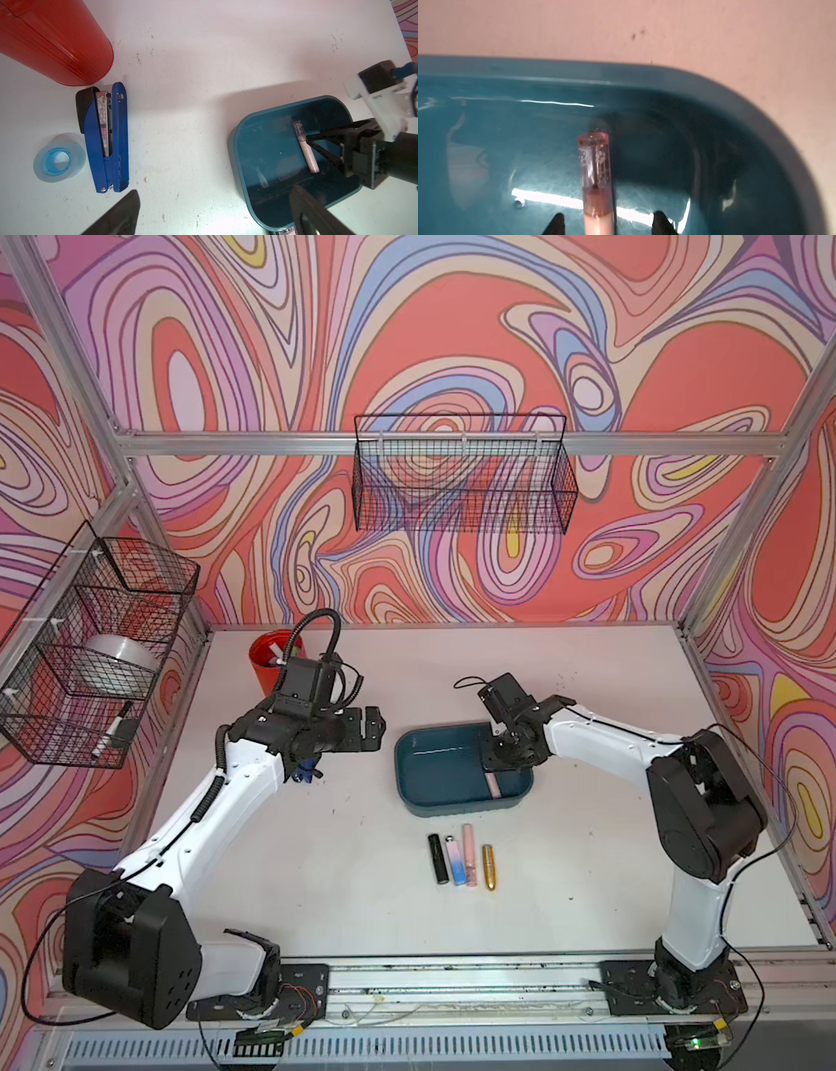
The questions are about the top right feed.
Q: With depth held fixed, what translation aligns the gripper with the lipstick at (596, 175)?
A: Left 11 millimetres; up 3 millimetres.
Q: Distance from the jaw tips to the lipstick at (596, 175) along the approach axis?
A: 26 millimetres.
